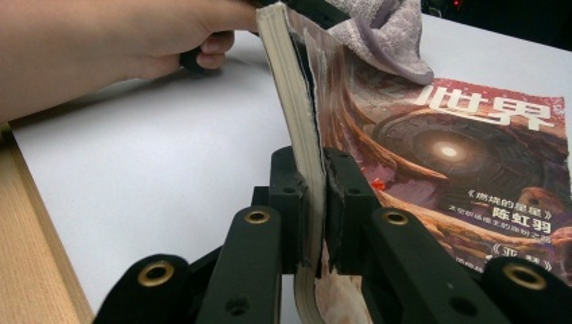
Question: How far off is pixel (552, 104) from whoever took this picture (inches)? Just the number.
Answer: 9.5

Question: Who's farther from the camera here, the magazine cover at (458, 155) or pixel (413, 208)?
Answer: magazine cover at (458, 155)

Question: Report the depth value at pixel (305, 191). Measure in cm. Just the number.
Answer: 8.5

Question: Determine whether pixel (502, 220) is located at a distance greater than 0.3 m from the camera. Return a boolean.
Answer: False

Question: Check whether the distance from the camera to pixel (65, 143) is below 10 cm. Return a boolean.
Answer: False

